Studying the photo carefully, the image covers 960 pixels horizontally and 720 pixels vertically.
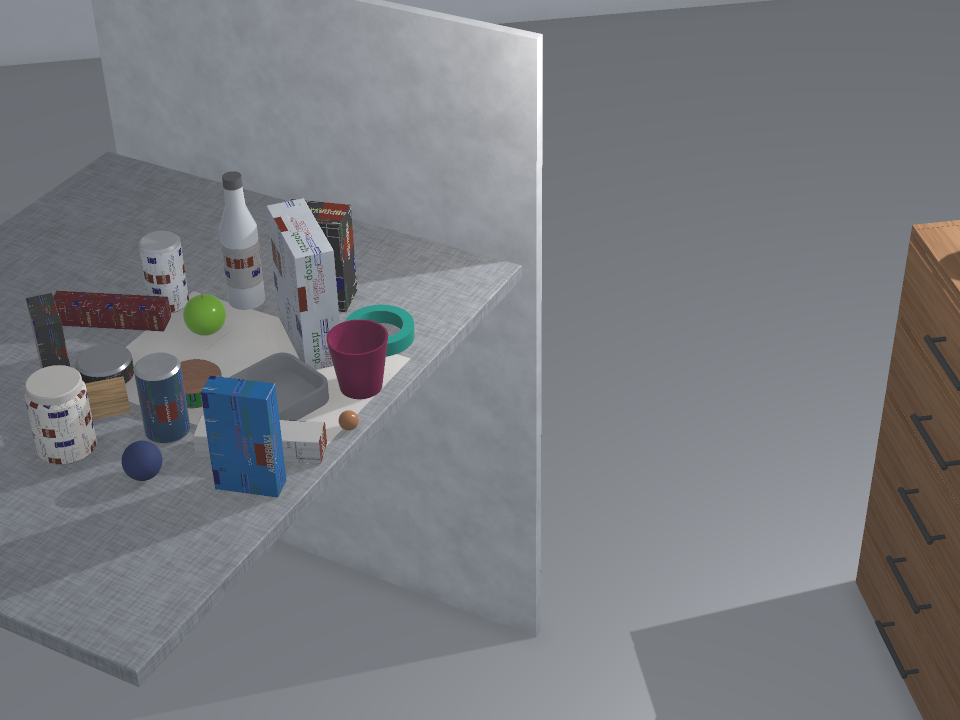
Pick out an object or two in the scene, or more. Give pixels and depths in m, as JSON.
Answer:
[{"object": "box", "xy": [303, 280], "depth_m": 2.438}, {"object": "jar", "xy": [60, 415], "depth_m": 2.309}]

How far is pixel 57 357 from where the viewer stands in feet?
7.827

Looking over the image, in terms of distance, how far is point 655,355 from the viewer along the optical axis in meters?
4.096

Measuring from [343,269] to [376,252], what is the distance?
0.653ft

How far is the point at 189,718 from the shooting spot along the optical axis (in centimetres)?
317.0

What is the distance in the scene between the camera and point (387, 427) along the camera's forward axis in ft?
10.511

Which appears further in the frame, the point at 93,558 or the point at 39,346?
the point at 39,346

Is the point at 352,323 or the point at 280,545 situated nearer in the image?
the point at 352,323

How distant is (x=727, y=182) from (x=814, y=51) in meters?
0.933

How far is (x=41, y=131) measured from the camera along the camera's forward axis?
201.03 inches

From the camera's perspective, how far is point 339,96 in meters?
2.812

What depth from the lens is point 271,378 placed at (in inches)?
99.11

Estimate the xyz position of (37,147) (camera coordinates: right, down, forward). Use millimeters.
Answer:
(-1346, -647, 5024)

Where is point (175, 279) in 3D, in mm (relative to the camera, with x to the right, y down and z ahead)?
(-486, -128, 2636)

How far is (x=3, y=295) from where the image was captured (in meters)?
2.723

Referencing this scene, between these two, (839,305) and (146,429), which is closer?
(146,429)

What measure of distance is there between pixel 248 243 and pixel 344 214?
160 mm

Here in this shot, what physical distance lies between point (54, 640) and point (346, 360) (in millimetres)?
593
